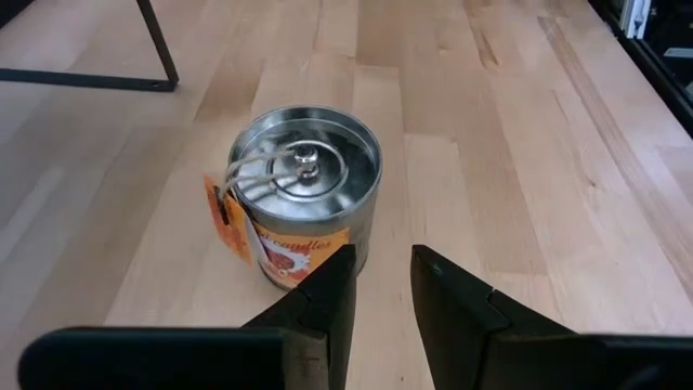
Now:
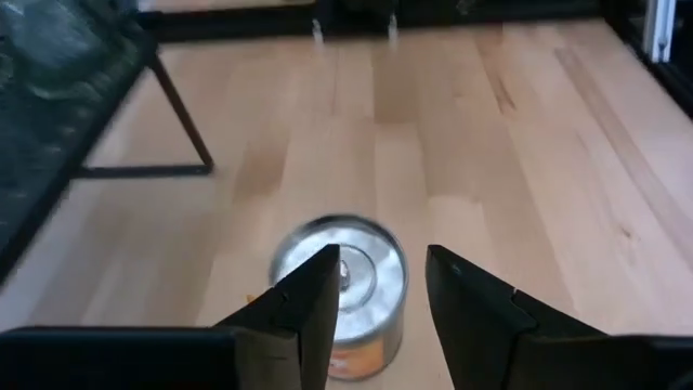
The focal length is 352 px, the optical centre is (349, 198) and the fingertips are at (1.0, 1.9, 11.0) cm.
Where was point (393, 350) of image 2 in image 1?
[361, 261]
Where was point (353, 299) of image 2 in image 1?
[319, 186]
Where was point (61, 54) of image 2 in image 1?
out of view
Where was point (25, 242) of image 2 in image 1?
out of view
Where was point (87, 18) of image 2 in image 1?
out of view
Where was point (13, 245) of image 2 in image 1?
out of view
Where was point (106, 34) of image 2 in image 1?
out of view
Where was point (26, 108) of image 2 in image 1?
out of view
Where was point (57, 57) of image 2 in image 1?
out of view
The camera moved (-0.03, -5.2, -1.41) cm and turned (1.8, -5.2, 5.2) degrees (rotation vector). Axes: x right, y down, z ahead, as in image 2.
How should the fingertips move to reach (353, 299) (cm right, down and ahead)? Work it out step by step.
In image 1: (319, 186)
Lens distortion: small
With the camera's turn undone = (319, 186) rotated by (-1.8, 5.2, -5.2) degrees = (351, 198)
Parallax in y = 198 - 299 = -101 px
Pixels from centre = 198 - 198 = 0 px
Depth = (focal length * move down - pixels from centre * move ahead) / parallax = (352 * (-5.2) - 0 * (-1.41)) / (-101) = (-1830.4 - 0) / (-101) = -1830.4 / (-101) = 18.1 cm
Right of the camera = (x - centre x) * depth / focal length = (353 - 349) * 18.1 / 352 = 0.2 cm
Down from the camera = (y - centre y) * depth / focal length = (299 - 198) * 18.1 / 352 = 5.2 cm
Offset = (right, down, depth) - fingertips = (0.2, 5.2, 18.1) - (1.0, 1.9, 11.0) = (-0.8, 3.3, 7.1) cm
Would the fingertips close on that exact spot? no
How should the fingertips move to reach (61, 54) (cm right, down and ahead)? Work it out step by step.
In image 1: out of view, so can't triangulate
Depth by eye: about 21.2 cm
Right of the camera: about -17.6 cm
Down from the camera: about -8.8 cm
Offset = (right, down, depth) - fingertips = (-17.6, -8.8, 21.2) - (1.0, 1.9, 11.0) = (-18.6, -10.7, 10.2) cm
Would the fingertips close on that exact spot? no
